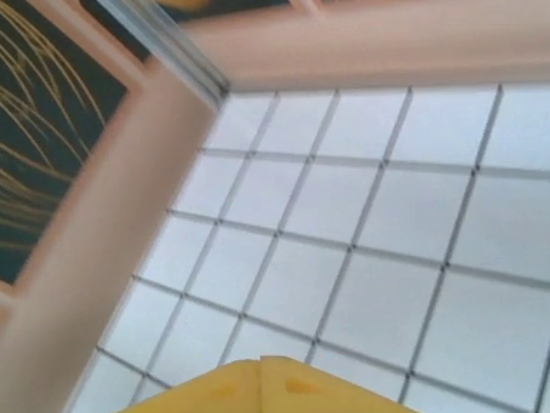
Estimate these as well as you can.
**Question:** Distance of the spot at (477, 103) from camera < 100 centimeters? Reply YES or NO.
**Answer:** YES.

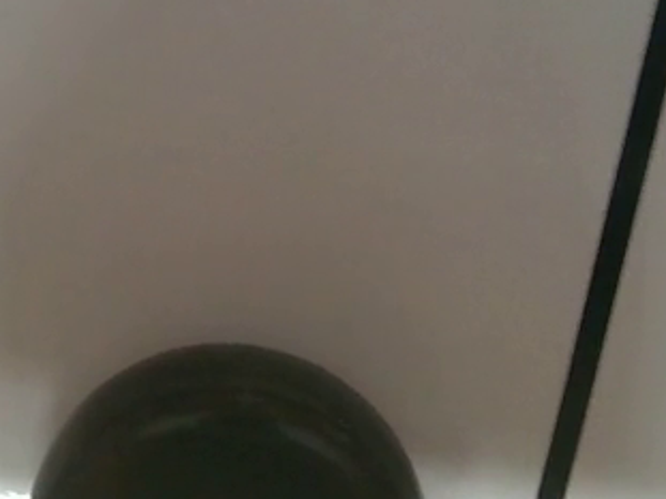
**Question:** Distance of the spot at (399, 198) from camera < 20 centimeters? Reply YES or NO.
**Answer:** YES.

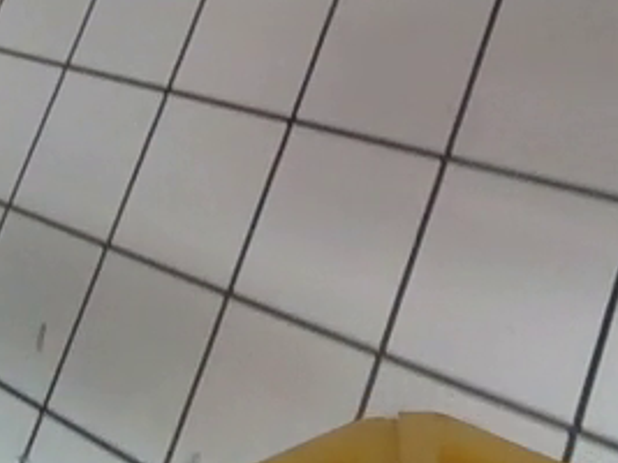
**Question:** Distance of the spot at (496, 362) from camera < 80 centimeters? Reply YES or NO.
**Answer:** YES.

